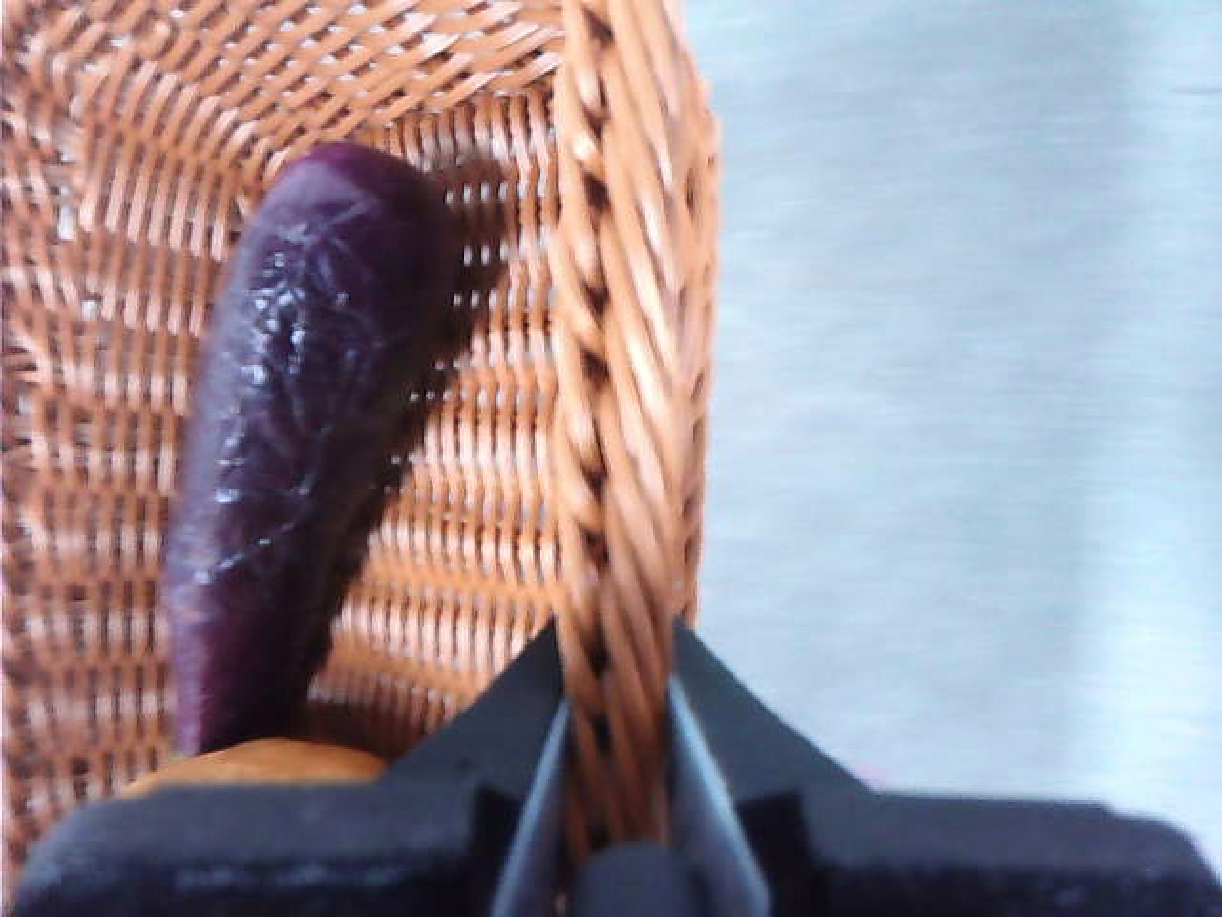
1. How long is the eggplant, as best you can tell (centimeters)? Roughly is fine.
14
